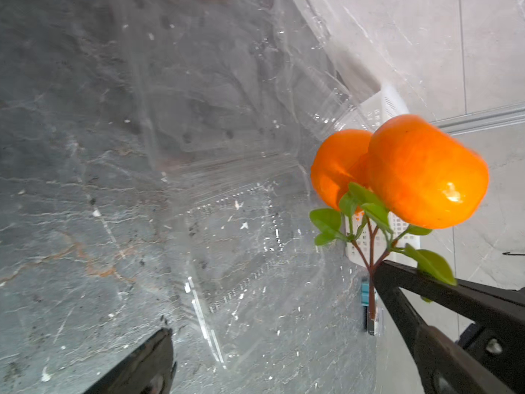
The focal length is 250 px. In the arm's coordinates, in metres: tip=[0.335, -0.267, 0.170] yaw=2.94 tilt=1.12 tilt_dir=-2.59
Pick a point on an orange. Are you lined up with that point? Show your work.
Orange: pixel (428, 175)
Spot straight below the gripper: (118, 305)
Offset right in the picture ≈ 0.040 m
Offset up in the picture ≈ 0.065 m
Picture right, in the arm's axes = (cos(yaw), sin(yaw)) = (cos(2.94), sin(2.94)) = (-0.980, 0.200)
Picture up, in the arm's axes = (-sin(yaw), cos(yaw)) = (-0.200, -0.980)
Move = offset right × picture right + offset up × picture up = 0.040 × (-0.980, 0.200) + 0.065 × (-0.200, -0.980) = (-0.052, -0.056) m
Target = tip + move = (0.335, -0.267) + (-0.052, -0.056) = (0.283, -0.323) m
Length of the move = √((-0.052)² + (-0.056)²) = 0.076 m
Lined up (within 0.02 m)? 0.076 ≥ 0.02, so no
